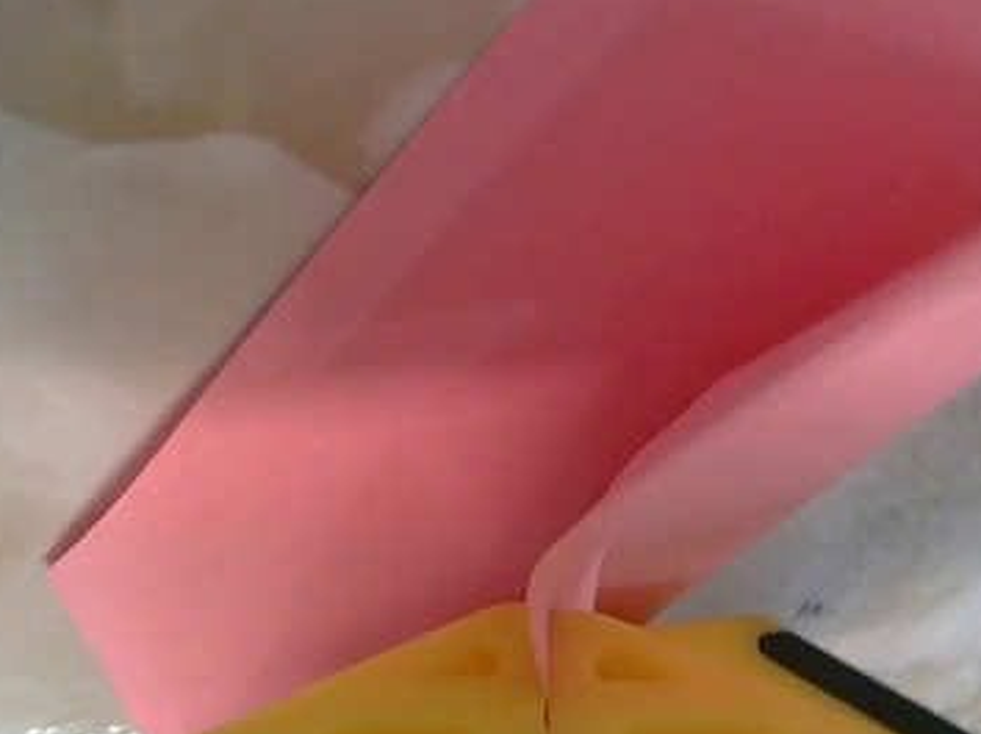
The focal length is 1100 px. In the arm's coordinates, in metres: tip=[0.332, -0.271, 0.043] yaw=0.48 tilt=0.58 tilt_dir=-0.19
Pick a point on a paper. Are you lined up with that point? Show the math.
Paper: at (696, 228)
Going straight down, the gripper lands at: (426, 432)
Error right in the picture: about 0.030 m
Error up in the picture: about 0.016 m
Picture right, in the arm's axes = (cos(yaw), sin(yaw)) = (cos(0.48), sin(0.48)) = (0.887, 0.462)
Picture up, in the arm's axes = (-sin(yaw), cos(yaw)) = (-0.462, 0.887)
Move = error right * picture right + error up * picture up = 0.030 * (0.887, 0.462) + 0.016 * (-0.462, 0.887) = (0.019, 0.028) m
Target = tip + move = (0.332, -0.271) + (0.019, 0.028) = (0.351, -0.243) m
Distance to move = sqrt(0.019^2 + 0.028^2) = 0.034 m
Lined up (within 0.02 m)? 0.034 >= 0.02, so no
